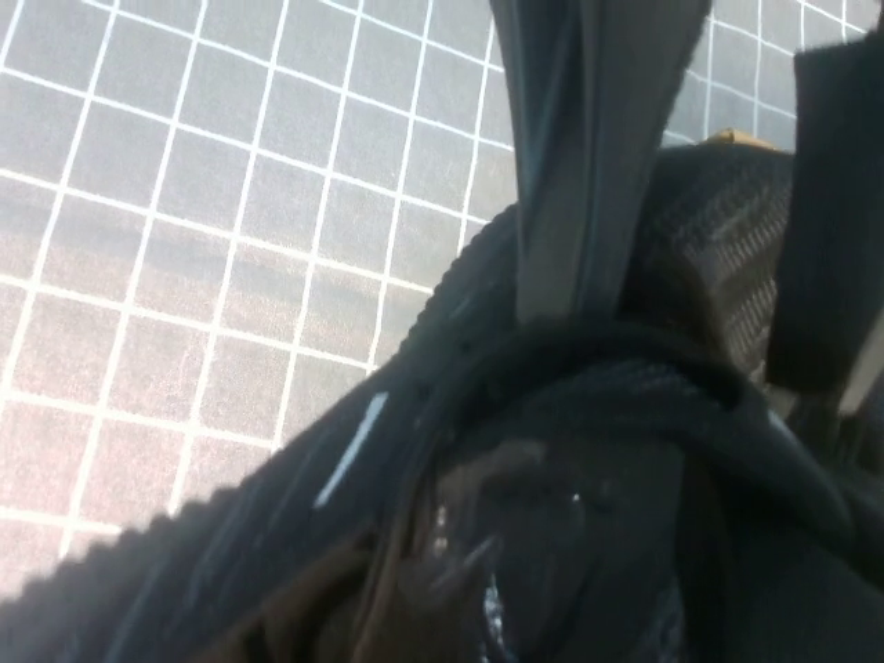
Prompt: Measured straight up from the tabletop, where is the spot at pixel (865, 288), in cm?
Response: It's 29.4 cm up.

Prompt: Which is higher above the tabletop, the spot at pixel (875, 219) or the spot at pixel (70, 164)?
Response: The spot at pixel (875, 219) is higher.

